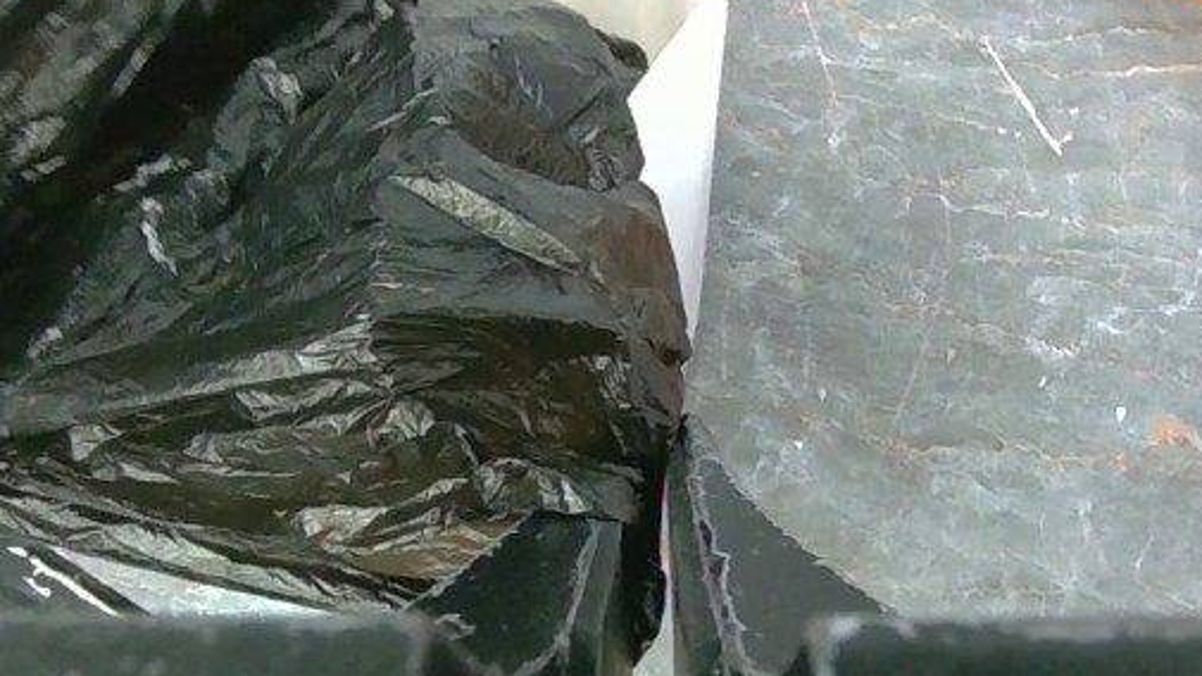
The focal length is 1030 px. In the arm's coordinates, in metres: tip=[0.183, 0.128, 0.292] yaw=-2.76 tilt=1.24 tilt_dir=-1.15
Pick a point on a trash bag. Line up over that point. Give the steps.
Trash bag: pixel (222, 317)
Going straight down, the gripper lands at: (650, 435)
Error right in the picture ≈ -0.048 m
Error up in the picture ≈ 0.007 m
Picture right, in the arm's axes = (cos(yaw), sin(yaw)) = (cos(-2.76), sin(-2.76)) = (-0.928, -0.372)
Picture up, in the arm's axes = (-sin(yaw), cos(yaw)) = (0.372, -0.928)
Move = error right × picture right + error up × picture up = -0.048 × (-0.928, -0.372) + 0.007 × (0.372, -0.928) = (0.047, 0.011) m
Target = tip + move = (0.183, 0.128) + (0.047, 0.011) = (0.230, 0.139) m
Length of the move = √(0.047² + 0.011²) = 0.048 m
Lined up before the move (within 0.02 m)? 0.048 ≥ 0.02, so no
